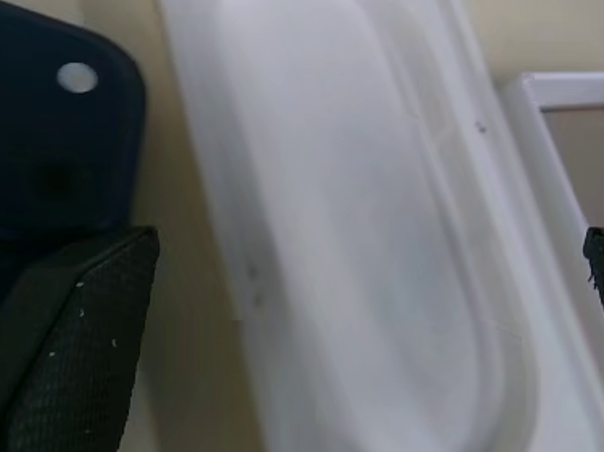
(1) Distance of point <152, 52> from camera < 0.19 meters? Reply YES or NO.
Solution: YES.
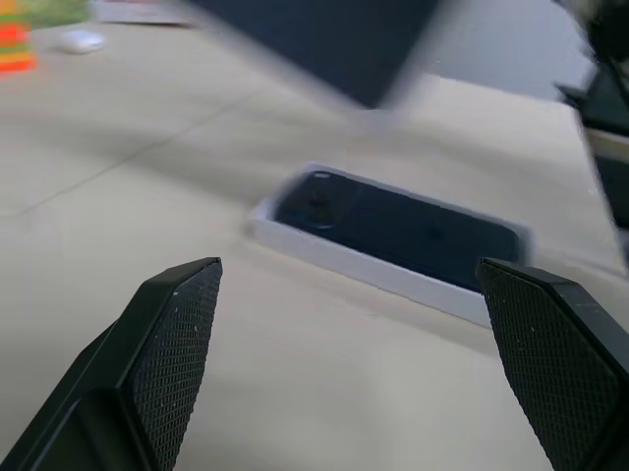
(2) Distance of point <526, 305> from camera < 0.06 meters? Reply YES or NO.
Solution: NO.
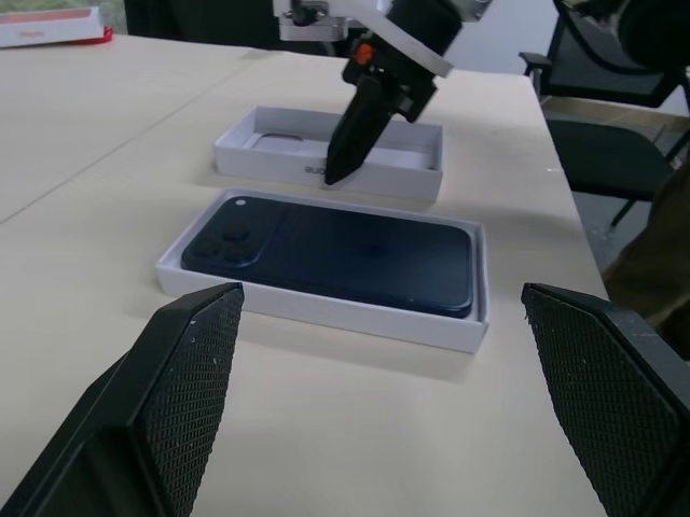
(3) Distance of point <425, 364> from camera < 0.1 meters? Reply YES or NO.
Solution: NO.
